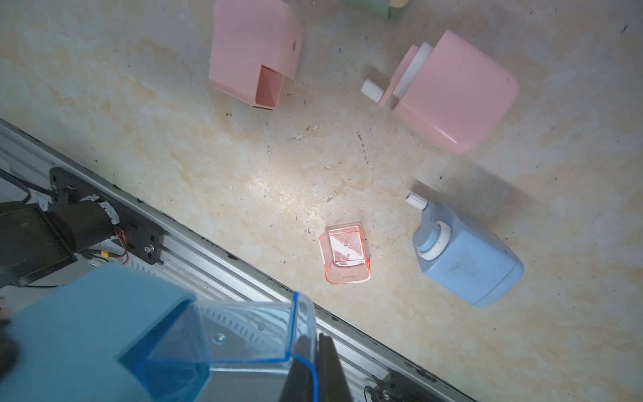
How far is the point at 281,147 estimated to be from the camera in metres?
0.27

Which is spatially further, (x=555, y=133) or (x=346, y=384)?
(x=555, y=133)

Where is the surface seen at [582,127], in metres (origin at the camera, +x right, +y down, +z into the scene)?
(0.237, -0.073, 0.201)

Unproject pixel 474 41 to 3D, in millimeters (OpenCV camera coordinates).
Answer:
(138, -141, 197)

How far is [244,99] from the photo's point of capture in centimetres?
20.8

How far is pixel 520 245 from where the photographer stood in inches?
9.68

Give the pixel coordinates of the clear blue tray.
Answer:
(250, 327)

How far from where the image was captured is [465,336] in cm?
30.1

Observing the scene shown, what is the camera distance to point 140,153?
1.047ft

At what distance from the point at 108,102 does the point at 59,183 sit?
158 millimetres

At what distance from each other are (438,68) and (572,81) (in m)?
0.14

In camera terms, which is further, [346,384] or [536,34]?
[536,34]

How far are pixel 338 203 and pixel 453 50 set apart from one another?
17.0 centimetres

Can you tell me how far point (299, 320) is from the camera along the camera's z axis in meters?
0.10

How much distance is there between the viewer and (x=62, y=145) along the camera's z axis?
1.137 feet

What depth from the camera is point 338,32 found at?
218 mm

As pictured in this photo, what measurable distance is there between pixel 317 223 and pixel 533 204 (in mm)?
230

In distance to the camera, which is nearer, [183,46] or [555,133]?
[555,133]
